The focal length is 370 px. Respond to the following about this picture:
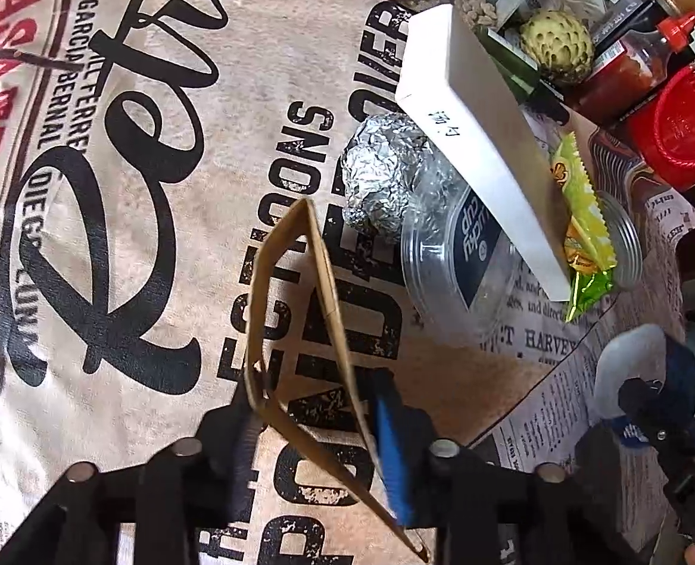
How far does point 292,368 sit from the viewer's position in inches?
5.30

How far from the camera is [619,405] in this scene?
0.144 m

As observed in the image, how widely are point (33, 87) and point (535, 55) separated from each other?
0.356 m

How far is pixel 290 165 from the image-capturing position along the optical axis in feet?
0.508

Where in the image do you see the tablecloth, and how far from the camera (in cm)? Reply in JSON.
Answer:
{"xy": [18, 214], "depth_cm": 10.9}

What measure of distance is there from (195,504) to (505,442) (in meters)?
0.151

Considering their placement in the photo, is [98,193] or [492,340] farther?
[492,340]

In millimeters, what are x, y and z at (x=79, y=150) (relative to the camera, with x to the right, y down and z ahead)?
(-119, -61, 124)

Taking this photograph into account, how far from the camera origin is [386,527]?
130 mm

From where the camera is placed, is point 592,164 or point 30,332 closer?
point 30,332

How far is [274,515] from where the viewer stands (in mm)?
119

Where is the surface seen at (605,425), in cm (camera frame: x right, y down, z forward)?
(17.5, 9.4, 18.6)

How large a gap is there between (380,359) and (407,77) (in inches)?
4.15

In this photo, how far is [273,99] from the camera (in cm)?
16.1

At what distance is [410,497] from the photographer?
0.070 m

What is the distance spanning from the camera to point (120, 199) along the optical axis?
0.417 ft

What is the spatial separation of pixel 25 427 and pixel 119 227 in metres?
0.093

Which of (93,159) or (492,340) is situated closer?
(93,159)
